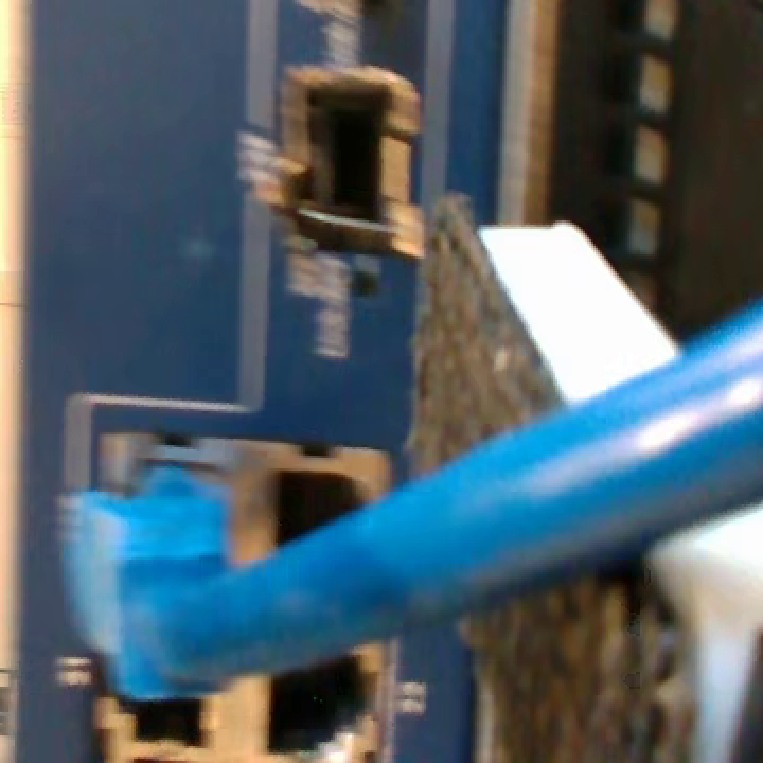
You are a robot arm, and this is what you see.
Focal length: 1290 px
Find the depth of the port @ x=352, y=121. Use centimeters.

The port @ x=352, y=121 sits about 12.6 centimeters away.

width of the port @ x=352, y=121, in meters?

My estimate is 0.013 meters.

